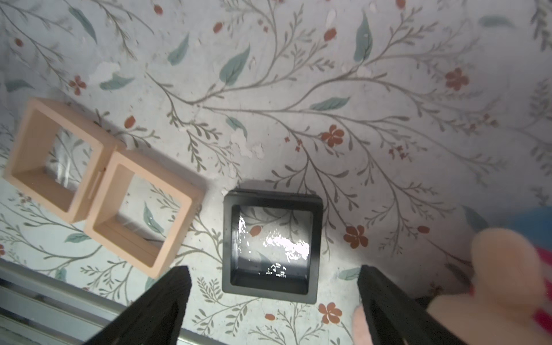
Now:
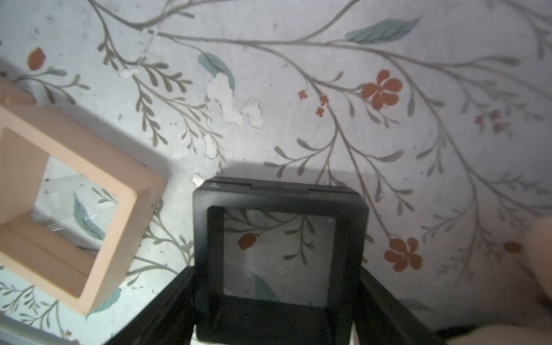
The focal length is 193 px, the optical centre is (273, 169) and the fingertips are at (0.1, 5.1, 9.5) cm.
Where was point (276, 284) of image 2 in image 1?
[274, 259]
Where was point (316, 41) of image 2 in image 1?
[293, 110]
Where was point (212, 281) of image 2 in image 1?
[233, 256]
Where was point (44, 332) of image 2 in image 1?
[115, 302]
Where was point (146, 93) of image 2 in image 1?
[194, 140]
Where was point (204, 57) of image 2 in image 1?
[229, 120]
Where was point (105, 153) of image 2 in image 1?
[170, 177]
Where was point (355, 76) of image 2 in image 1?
[317, 128]
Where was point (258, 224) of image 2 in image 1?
[262, 219]
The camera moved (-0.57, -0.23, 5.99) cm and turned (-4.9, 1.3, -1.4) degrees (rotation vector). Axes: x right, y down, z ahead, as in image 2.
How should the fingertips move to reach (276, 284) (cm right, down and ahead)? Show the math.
In image 1: (274, 259)
Lens distortion: small
Corrected for the turn = (274, 259) rotated by (4.9, -1.3, 1.4) degrees = (268, 240)
Shift in y = 240 - 284 = -44 px
Pixels from centre = 240 - 169 = 71 px
Depth = (focal length * move down - pixels from centre * move ahead) / shift = (193 * (-0.23) - 71 * 5.99) / (-44) = (-44.39 - 425.29) / (-44) = -469.68 / (-44) = 10.7 cm
Right of the camera ~ 0.1 cm
Down from the camera ~ 6.0 cm
Offset = (right, down, depth) - fingertips = (0.1, 6.0, 10.7) - (0.1, 5.1, 9.5) = (0.0, 0.9, 1.2) cm
Would the fingertips close on that exact spot? maybe
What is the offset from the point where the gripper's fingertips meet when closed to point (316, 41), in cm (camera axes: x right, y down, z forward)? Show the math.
In image 1: (293, 110)
Lens distortion: small
Corrected for the turn = (293, 110) rotated by (4.9, -1.3, 1.4) degrees = (291, 92)
Shift in y = 92 - 41 = 51 px
Pixels from centre = 92 - 169 = -77 px
Depth = (focal length * move down - pixels from centre * move ahead) / shift = (193 * (-0.23) - (-77) * 5.99) / 51 = (-44.39 - (-461.23)) / 51 = 416.84 / 51 = 8.2 cm
Right of the camera ~ 1.8 cm
Down from the camera ~ -5.0 cm
Offset = (right, down, depth) - fingertips = (1.8, -5.0, 8.2) - (0.1, 5.1, 9.5) = (1.7, -10.1, -1.3) cm
Would the fingertips close on that exact spot? no
